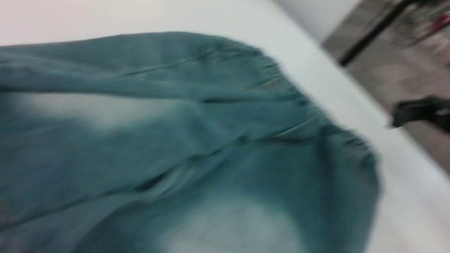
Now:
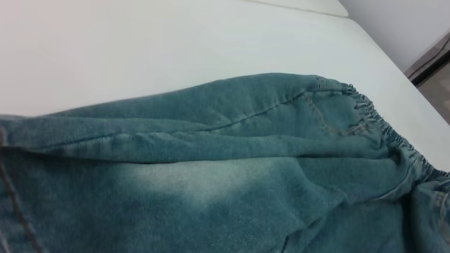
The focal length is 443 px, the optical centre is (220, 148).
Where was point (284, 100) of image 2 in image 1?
[192, 56]
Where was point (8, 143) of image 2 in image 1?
out of view
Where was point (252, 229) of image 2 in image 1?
[152, 151]
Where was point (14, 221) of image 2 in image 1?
out of view
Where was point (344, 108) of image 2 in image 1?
[251, 67]
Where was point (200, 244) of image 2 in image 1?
[98, 160]
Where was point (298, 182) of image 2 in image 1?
[200, 119]
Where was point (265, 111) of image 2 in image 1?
[173, 64]
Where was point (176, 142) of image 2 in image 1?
[73, 76]
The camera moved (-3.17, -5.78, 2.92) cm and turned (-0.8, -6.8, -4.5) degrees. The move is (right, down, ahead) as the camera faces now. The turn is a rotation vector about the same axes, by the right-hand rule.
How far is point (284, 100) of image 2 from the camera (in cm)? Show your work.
In image 1: (192, 56)
Lens distortion: small
Without the rotation = (192, 56) rotated by (0.8, 6.8, 4.5) degrees = (252, 50)
Disparity in y = 50 - 100 = -50 px
Pixels from centre = 50 - 148 = -98 px
Depth = (focal length * move down - pixels from centre * move ahead) / disparity = (443 * (-5.78) - (-98) * 2.92) / (-50) = (-2560.54 - (-286.16)) / (-50) = -2274.38 / (-50) = 45.5 cm
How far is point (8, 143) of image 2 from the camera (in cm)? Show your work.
In image 1: out of view, so can't triangulate
Depth: about 22.4 cm
